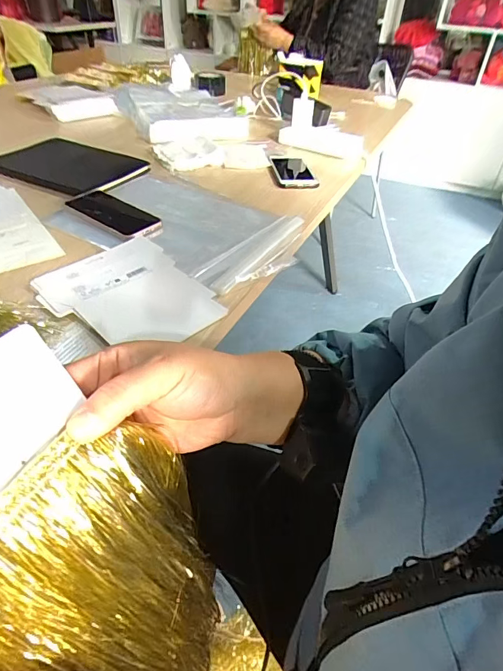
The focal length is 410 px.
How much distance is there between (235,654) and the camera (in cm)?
78.6

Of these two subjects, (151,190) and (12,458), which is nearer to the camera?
(12,458)

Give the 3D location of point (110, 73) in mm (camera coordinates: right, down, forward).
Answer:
(-497, -925, 1445)

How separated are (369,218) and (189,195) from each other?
1.907 m

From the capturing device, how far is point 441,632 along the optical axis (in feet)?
0.474

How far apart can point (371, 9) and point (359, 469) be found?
6.227ft

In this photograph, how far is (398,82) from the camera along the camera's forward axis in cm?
201.9

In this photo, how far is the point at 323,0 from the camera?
1527 millimetres

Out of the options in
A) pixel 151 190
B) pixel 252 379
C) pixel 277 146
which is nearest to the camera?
pixel 252 379

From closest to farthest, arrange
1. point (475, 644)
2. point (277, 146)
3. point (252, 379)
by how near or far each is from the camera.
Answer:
point (475, 644), point (252, 379), point (277, 146)

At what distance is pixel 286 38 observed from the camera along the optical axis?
4.833ft

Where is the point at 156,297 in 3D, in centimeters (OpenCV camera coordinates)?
(-11.7, -4.6, 50.5)

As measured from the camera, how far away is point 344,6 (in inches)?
57.39

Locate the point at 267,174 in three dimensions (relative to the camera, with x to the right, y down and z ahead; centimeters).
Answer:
(3.2, -32.5, 82.8)

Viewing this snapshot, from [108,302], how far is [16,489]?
33.7cm

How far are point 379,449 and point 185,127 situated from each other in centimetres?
94.8

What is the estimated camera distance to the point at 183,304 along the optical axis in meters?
0.504

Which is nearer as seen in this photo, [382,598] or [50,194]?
[382,598]

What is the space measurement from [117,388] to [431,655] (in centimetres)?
17.4

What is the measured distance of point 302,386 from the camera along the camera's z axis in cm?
29.5

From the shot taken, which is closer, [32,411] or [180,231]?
[32,411]

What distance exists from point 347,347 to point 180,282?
27.4 cm

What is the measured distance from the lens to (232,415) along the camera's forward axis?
26.9cm
